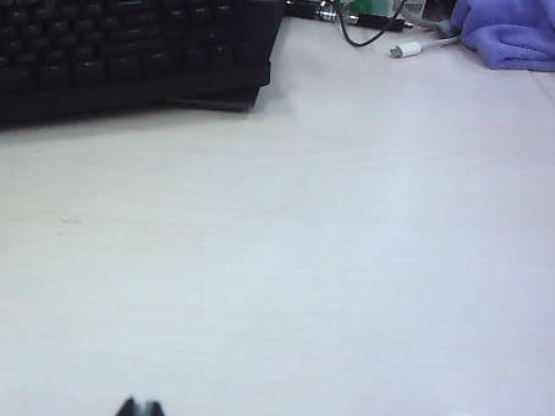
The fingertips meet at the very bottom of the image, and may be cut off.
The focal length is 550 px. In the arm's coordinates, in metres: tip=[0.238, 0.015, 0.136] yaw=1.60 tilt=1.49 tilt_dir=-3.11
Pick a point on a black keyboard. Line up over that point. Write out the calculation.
Black keyboard: pixel (27, 53)
Spot straight below the gripper: below the picture
Error right in the picture: about -0.114 m
Error up in the picture: about 0.316 m
Picture right, in the arm's axes = (cos(yaw), sin(yaw)) = (cos(1.60), sin(1.60)) = (-0.029, 1.000)
Picture up, in the arm's axes = (-sin(yaw), cos(yaw)) = (-1.000, -0.029)
Move = error right * picture right + error up * picture up = -0.114 * (-0.029, 1.000) + 0.316 * (-1.000, -0.029) = (-0.313, -0.123) m
Goal = tip + move = (0.238, 0.015) + (-0.313, -0.123) = (-0.075, -0.108) m
Length of the move = sqrt((-0.313)^2 + (-0.123)^2) = 0.336 m
Lined up already (within 0.02 m)? 0.336 >= 0.02, so no
